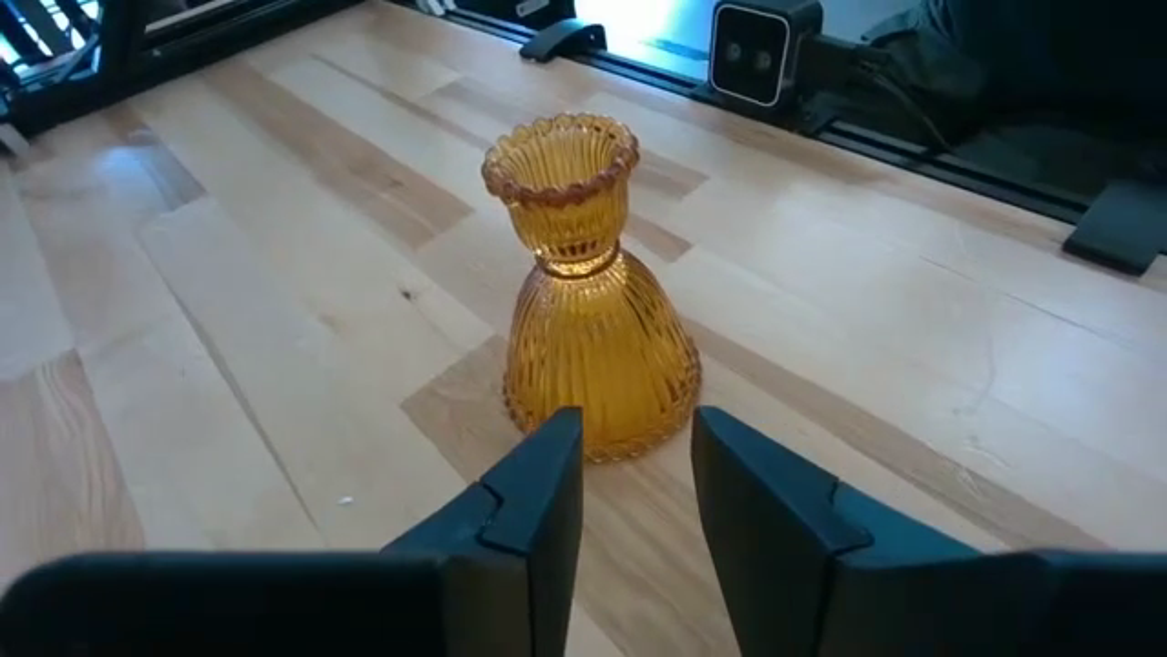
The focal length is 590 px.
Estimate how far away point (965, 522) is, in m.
0.166
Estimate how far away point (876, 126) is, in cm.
29.8
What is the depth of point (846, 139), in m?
0.298
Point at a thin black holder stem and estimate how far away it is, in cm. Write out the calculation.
Location: (573, 37)
Edge pixels: (522, 48), (602, 30)
Size in pixels = √((602 - 522)² + (48 - 30)²) = 82 px
Real size ≈ 5.9 cm
Depth = focal length · real size / size in pixels = 590 · 5.9 / 82 = 42.5 cm
